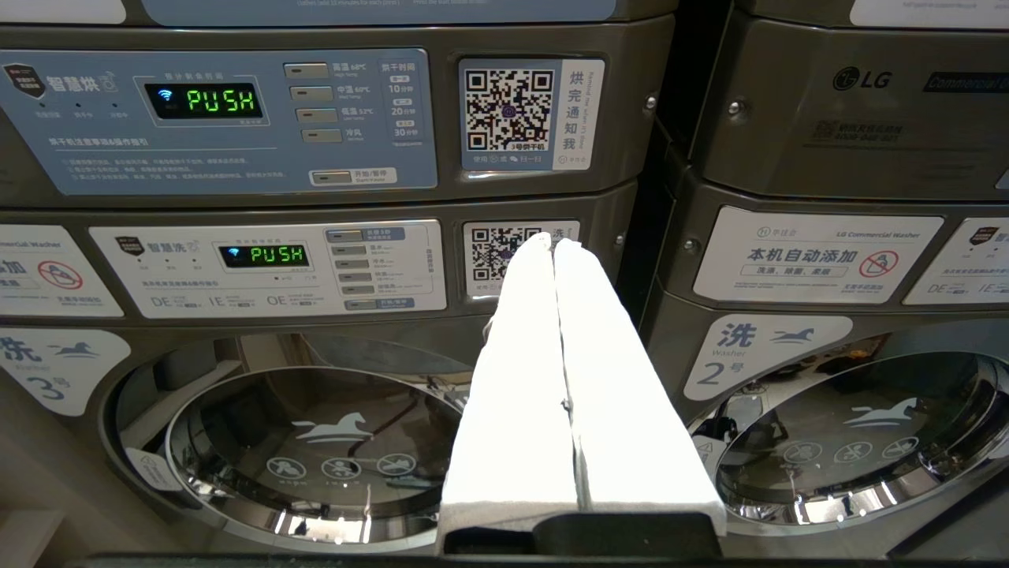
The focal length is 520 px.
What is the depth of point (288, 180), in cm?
38.4
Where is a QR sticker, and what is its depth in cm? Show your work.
Position in the image: (509, 93)
Endpoints: (465, 110), (552, 110)
Size in the image = 552 - 465 = 87 px
Physical size ≈ 6.2 cm
Depth = focal length · physical size / size in the image = 520 · 6.2 / 87 = 37.1 cm
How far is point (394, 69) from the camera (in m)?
0.337
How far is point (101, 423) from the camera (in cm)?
62.6
